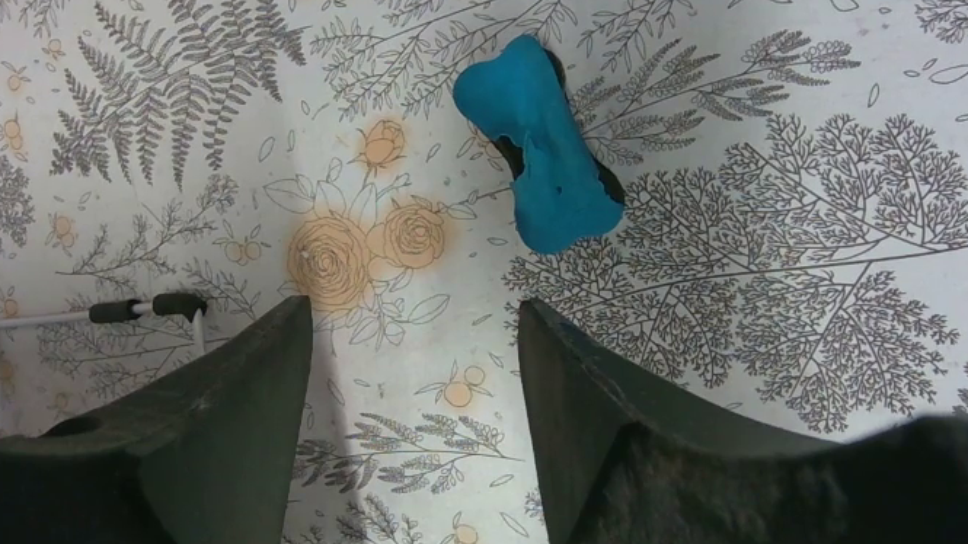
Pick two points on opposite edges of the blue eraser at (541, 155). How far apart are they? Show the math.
True size: about 6.8 cm
Opposite edges: (495, 59), (582, 238)
Apparent size = sqrt((582 - 495)^2 + (238 - 59)^2) = 199 px
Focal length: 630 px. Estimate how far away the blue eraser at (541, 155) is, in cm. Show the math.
Depth = focal length * true size / apparent size = 630 * 6.8 / 199 = 21.5 cm
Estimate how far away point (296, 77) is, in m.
0.269
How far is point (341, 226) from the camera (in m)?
0.268
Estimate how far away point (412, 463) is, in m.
0.266
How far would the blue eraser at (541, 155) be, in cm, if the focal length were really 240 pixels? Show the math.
Depth = focal length * true size / apparent size = 240 * 6.8 / 199 = 8.2 cm
